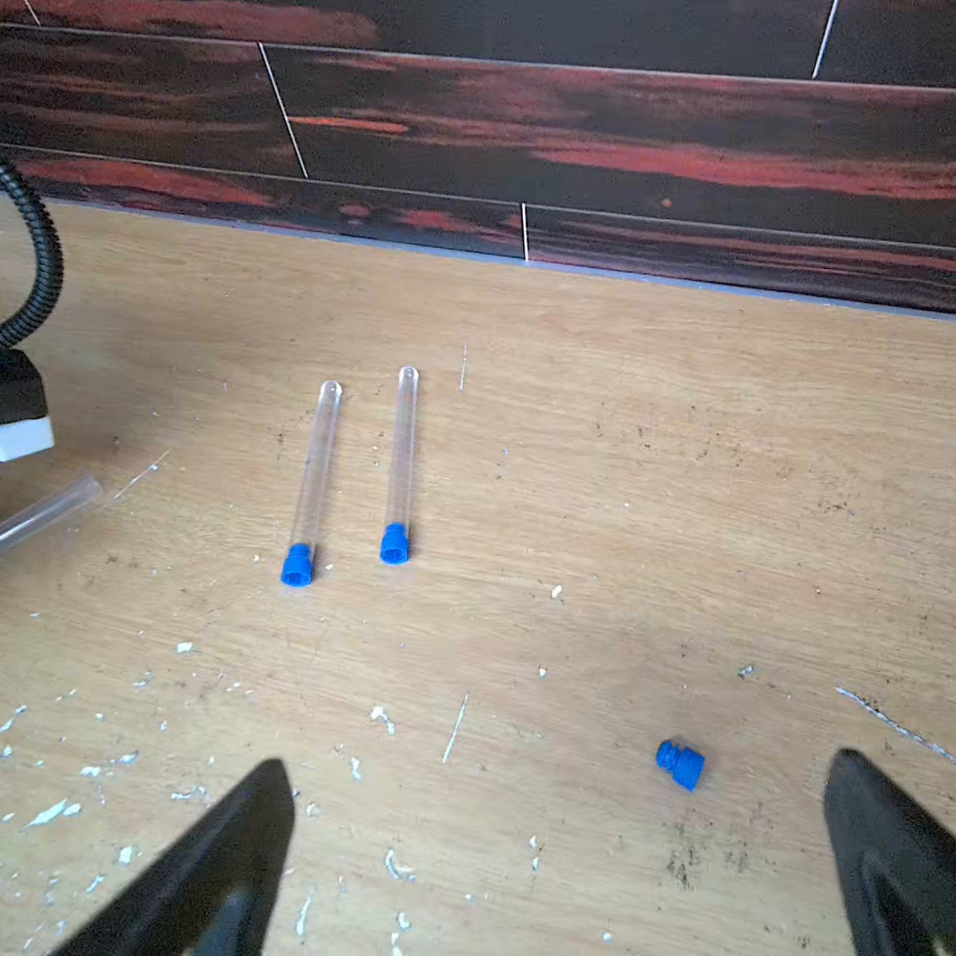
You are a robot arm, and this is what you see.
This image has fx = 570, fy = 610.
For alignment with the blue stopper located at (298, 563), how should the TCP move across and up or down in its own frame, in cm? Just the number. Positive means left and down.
+14.6, +10.8
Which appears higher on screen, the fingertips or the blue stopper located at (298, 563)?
the blue stopper located at (298, 563)
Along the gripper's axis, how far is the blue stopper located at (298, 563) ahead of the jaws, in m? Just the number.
0.205
